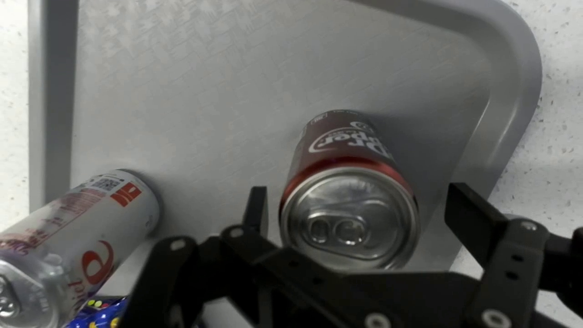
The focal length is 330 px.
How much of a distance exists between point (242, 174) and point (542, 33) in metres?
0.21

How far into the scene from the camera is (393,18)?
19.7cm

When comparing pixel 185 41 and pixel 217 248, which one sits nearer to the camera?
pixel 217 248

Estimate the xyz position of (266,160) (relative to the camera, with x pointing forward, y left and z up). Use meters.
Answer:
(0.235, 0.020, 0.000)

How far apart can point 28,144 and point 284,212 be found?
20.5 cm

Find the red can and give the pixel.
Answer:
(348, 189)

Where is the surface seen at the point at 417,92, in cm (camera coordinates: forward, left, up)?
(21.1, -7.8, 4.3)

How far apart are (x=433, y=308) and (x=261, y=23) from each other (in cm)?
18.1

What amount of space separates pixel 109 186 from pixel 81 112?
0.198 feet

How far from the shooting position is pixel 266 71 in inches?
8.42

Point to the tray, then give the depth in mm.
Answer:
[205, 114], 227 mm

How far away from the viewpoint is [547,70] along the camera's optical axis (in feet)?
0.67

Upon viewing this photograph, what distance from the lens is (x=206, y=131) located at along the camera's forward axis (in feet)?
0.76

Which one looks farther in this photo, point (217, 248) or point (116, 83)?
point (116, 83)

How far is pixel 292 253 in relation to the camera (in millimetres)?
94

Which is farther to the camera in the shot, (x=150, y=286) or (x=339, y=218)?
(x=339, y=218)

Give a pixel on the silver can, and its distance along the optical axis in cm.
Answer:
[87,228], 18.4 cm

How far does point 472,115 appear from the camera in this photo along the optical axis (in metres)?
0.21

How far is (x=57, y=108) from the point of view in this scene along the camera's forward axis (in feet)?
0.74

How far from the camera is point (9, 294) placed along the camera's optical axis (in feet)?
0.51
